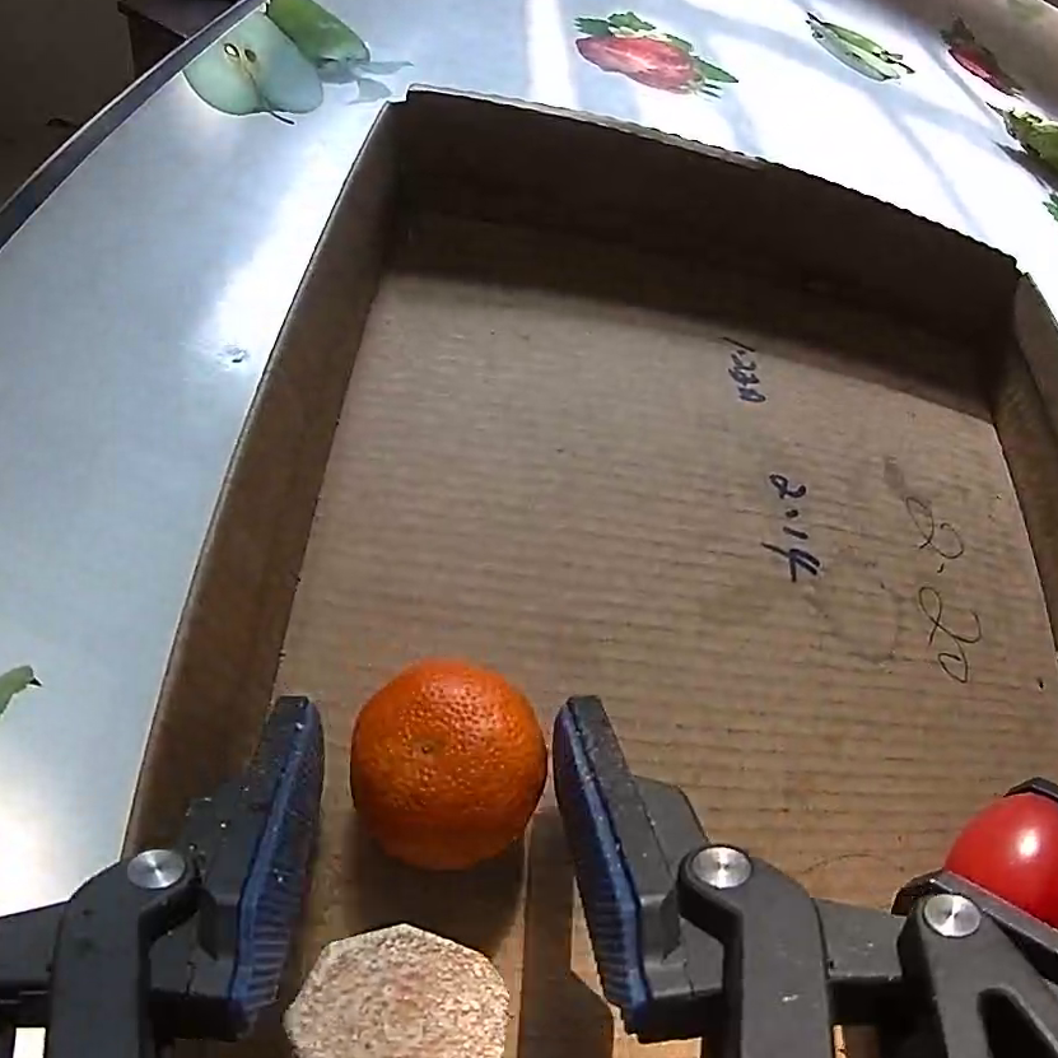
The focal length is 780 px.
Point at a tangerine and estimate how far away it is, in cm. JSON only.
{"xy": [446, 744], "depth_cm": 10.4}
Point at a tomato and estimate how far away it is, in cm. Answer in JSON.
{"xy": [1026, 853], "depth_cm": 9.8}
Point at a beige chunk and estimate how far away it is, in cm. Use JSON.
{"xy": [396, 1020], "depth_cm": 8.9}
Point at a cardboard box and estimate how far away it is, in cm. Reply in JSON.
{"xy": [736, 451], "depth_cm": 17.3}
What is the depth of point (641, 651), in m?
0.145
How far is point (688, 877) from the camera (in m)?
0.073
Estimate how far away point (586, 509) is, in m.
0.161
